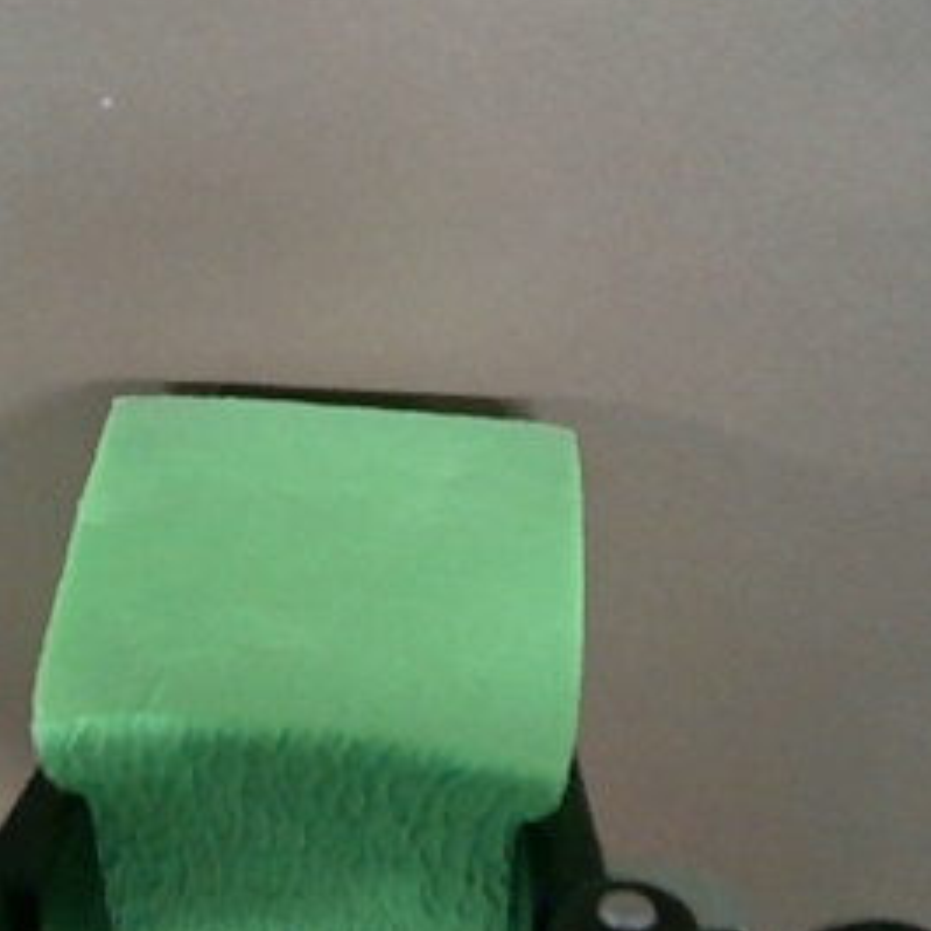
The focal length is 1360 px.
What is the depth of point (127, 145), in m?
0.170
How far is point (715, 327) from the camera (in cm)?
18.0
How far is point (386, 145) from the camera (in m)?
0.170
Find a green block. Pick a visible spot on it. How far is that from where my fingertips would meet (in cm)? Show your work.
Where the fingertips would meet: pixel (314, 836), depth ≈ 16.4 cm
Green block: pixel (313, 659), depth ≈ 13.6 cm
Ahead = object depth − fingertip depth = 13.6 − 16.4 = -2.8 cm
Right of the fingertips ≈ 0.2 cm
Down from the fingertips ≈ -2.9 cm
Straight-line distance = √(ahead² + right² + down²) = √((-2.8)² + 0.2² + (-2.9)²) = 4.0 cm
